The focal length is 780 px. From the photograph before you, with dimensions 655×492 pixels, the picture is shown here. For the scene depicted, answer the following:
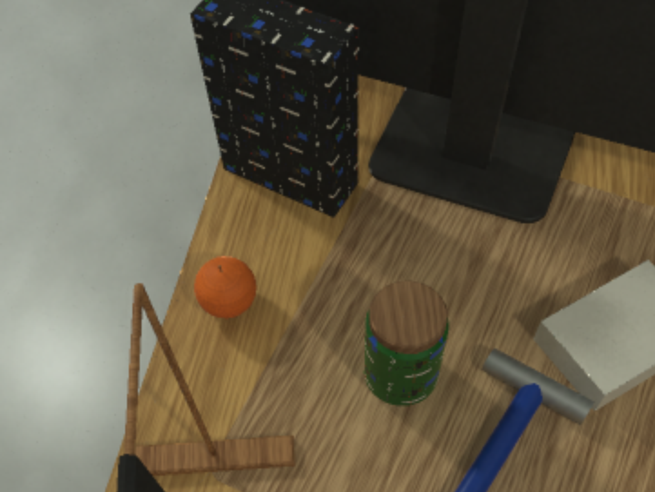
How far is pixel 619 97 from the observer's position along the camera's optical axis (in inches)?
32.90

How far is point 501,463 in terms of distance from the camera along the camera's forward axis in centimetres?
73.2

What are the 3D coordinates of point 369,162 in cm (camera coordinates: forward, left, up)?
(97.0, -5.0, 10.0)

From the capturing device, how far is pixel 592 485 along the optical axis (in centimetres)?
73.7

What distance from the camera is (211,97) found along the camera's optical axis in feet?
2.893

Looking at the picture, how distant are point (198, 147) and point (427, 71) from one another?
121.0 cm

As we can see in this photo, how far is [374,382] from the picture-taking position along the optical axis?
2.521ft

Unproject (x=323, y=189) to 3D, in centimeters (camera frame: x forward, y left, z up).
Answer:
(90.1, 0.4, 6.2)

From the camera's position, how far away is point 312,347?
32.81 inches

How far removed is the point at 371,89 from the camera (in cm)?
105.4

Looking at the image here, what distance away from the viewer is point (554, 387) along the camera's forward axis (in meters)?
0.770
